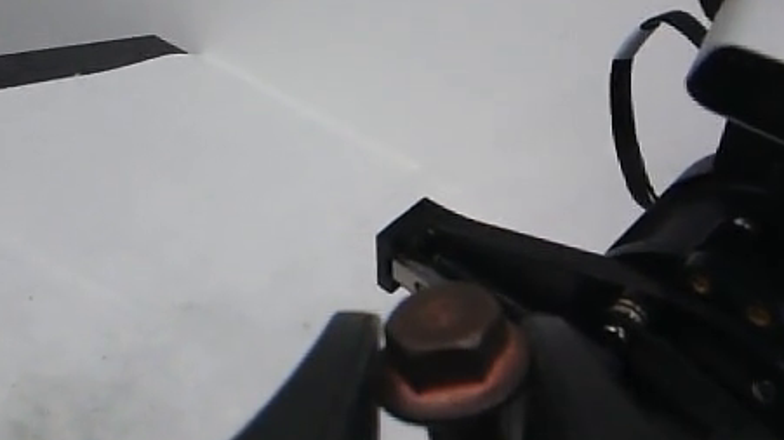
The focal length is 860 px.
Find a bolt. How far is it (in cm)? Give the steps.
Location: (447, 333)
Endpoints: (387, 345), (507, 324)
Size in pixels = sqrt((507 - 387)^2 + (345 - 324)^2) = 122 px
Real size ≈ 1.4 cm
Depth = focal length * real size / size in pixels = 860 * 1.4 / 122 = 9.9 cm
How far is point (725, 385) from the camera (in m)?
0.177
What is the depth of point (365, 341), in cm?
10.5
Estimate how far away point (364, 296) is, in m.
0.598
